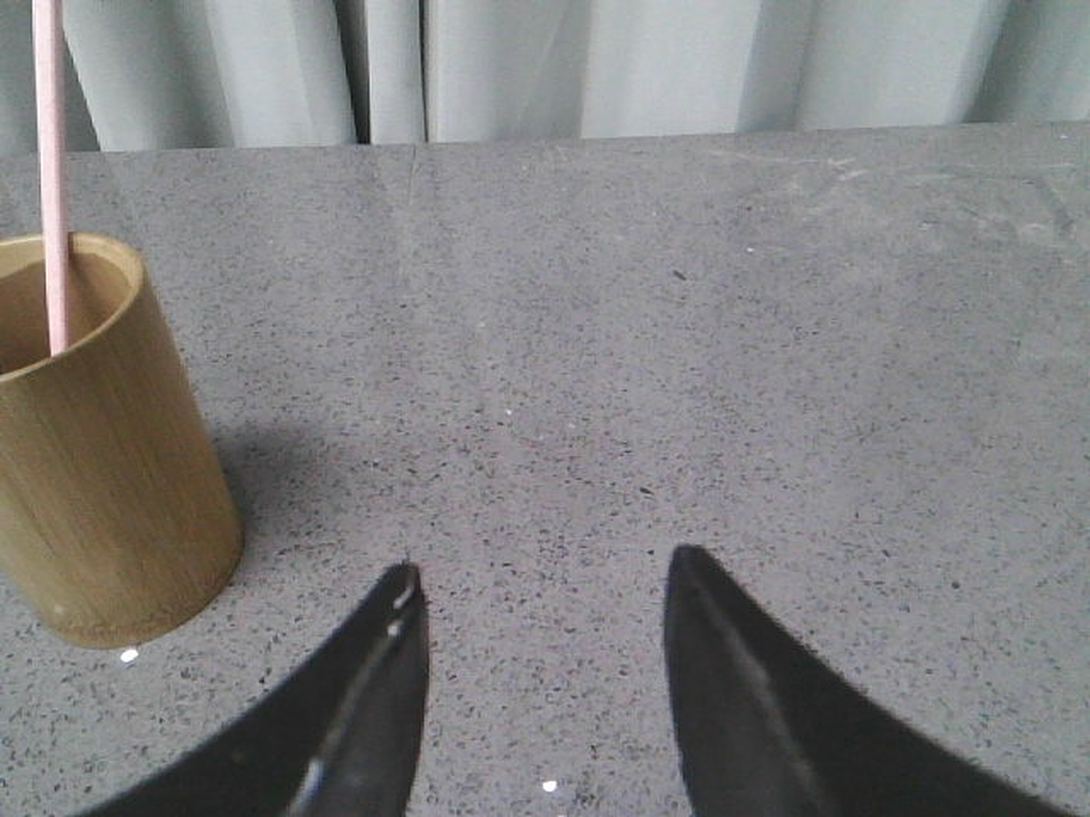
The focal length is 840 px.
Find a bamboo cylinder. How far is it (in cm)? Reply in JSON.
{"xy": [120, 518], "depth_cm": 27.0}
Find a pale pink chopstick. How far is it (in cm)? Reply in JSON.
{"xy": [55, 97], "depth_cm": 27.5}
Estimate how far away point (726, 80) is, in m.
0.620
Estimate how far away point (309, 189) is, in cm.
57.4
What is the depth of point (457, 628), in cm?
31.5
